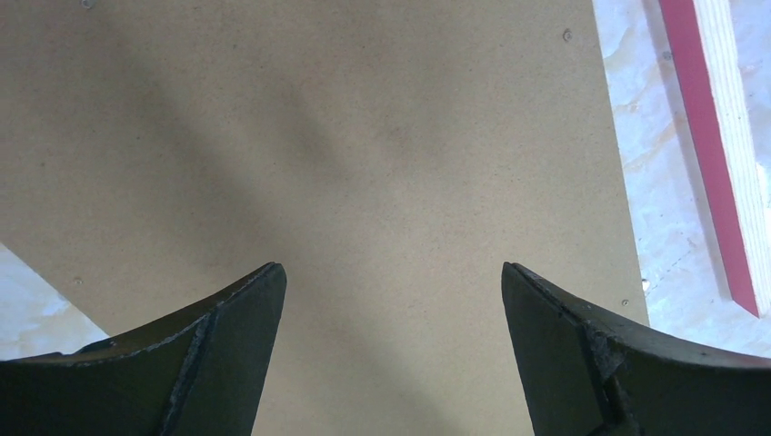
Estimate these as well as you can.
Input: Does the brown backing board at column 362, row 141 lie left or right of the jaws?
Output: Left.
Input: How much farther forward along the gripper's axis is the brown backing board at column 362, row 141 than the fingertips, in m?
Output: Approx. 0.072m.
